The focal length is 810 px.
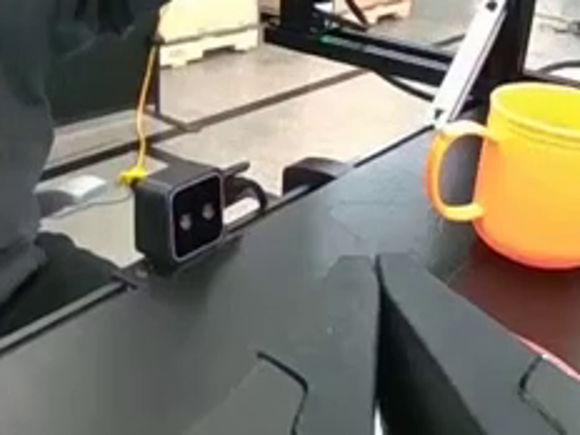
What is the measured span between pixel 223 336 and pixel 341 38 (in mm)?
575

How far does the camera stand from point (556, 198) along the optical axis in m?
0.444

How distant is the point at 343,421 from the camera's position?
64 mm

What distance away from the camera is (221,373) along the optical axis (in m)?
0.381

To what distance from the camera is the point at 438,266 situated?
482 millimetres

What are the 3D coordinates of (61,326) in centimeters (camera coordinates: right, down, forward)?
(-11.2, 5.3, 40.2)

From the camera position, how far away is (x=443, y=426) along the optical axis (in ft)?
0.238

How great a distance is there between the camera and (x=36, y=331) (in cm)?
39.6

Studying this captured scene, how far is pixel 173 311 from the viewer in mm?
420

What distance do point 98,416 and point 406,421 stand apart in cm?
28.7

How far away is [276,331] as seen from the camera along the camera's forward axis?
0.412m

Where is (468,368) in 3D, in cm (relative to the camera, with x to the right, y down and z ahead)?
(1.6, 1.3, 7.2)

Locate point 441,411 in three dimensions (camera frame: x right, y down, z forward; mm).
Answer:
(13, 17, 73)

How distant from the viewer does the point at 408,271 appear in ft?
0.318

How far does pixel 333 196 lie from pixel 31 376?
0.254 m
